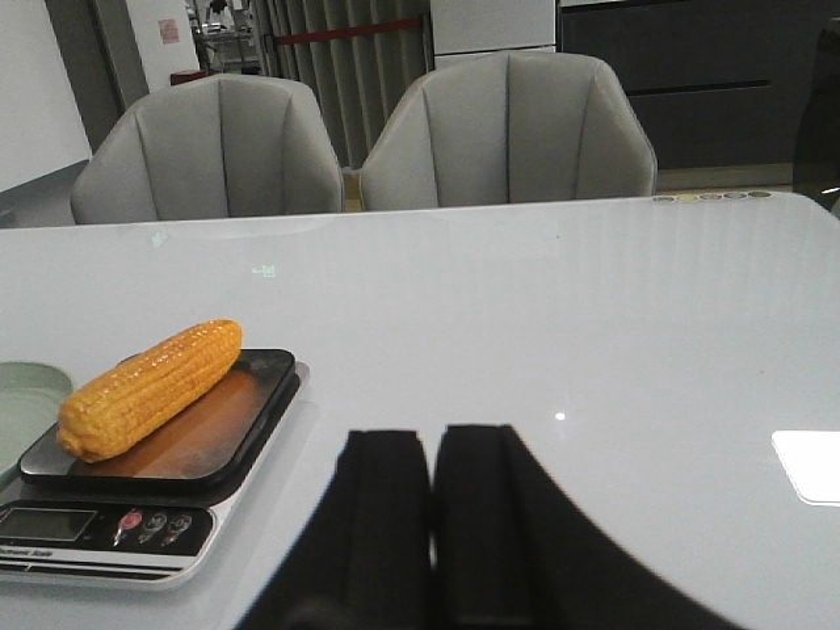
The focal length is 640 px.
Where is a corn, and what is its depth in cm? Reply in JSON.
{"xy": [129, 400], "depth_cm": 37.8}
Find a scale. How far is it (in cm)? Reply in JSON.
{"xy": [133, 519], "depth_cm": 34.9}
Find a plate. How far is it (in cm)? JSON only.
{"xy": [33, 387], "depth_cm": 51.7}
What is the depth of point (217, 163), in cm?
120.6
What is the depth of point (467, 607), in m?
0.075
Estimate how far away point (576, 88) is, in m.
1.045
